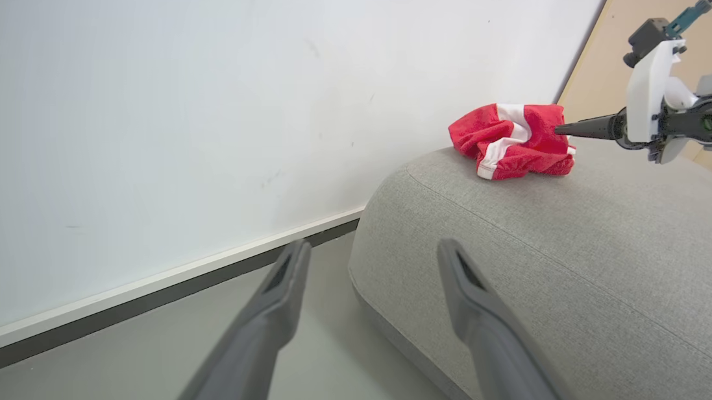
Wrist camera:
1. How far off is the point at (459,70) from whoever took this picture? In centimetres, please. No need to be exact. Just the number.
84
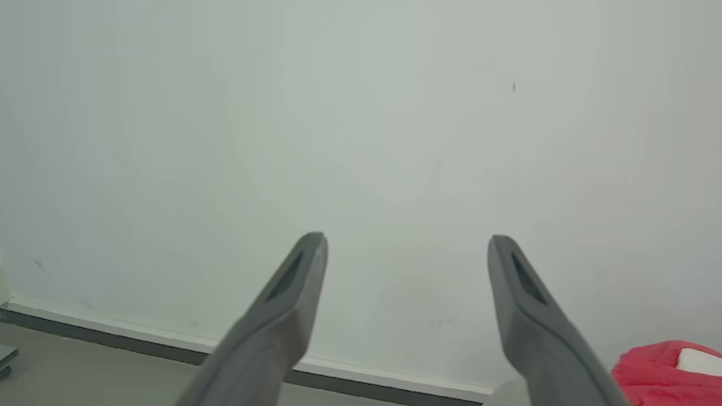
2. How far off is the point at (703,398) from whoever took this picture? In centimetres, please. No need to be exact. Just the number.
24
